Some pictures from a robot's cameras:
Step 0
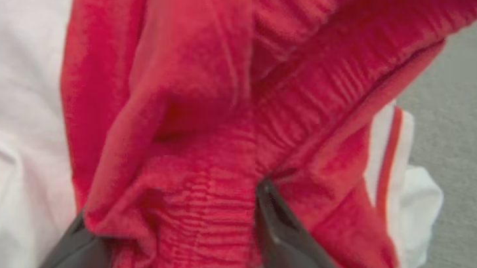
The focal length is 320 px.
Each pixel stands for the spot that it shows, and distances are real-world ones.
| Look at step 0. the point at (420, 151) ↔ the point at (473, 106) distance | 3 in |
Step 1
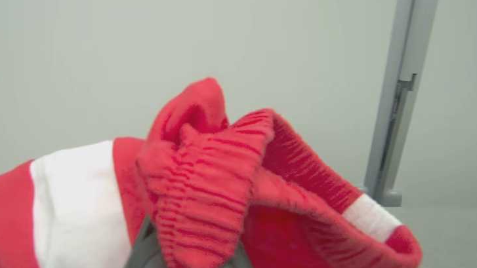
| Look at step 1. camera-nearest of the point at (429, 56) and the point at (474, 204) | the point at (429, 56) |
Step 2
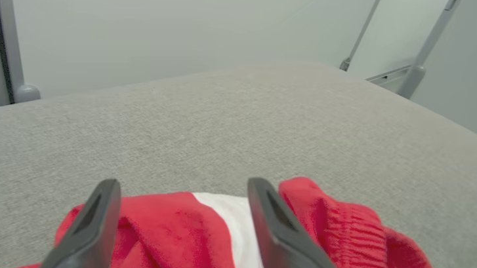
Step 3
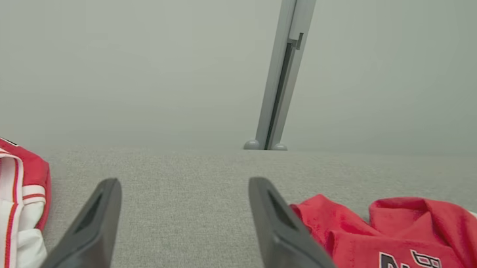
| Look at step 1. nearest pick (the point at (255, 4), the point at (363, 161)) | the point at (255, 4) |
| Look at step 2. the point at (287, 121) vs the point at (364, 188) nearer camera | the point at (364, 188) |
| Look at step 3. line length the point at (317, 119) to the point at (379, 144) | 8 in |
